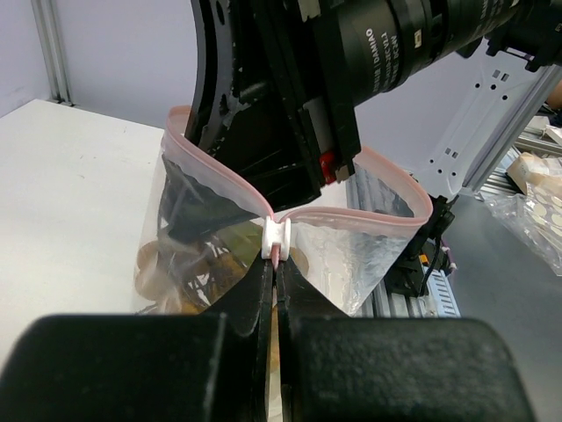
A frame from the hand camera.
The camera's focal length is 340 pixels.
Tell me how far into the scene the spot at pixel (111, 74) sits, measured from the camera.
About 0.776 m.

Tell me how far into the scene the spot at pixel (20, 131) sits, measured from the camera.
About 0.646 m.

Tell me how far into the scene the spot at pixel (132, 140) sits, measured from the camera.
About 0.702 m.

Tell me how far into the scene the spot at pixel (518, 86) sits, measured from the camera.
About 0.393 m.

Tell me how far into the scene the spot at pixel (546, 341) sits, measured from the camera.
About 0.523 m.

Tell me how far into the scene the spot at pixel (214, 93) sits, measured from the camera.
About 0.161 m.

